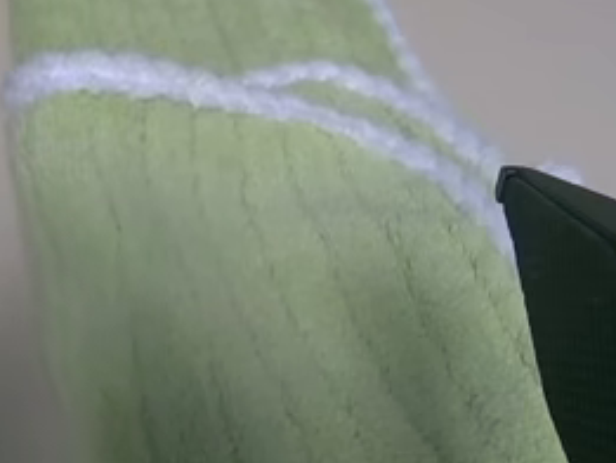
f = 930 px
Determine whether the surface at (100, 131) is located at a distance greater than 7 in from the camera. Yes.
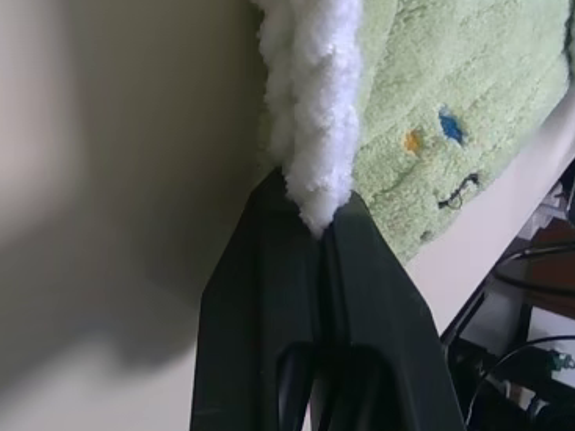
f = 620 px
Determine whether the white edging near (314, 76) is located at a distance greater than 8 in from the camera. No.
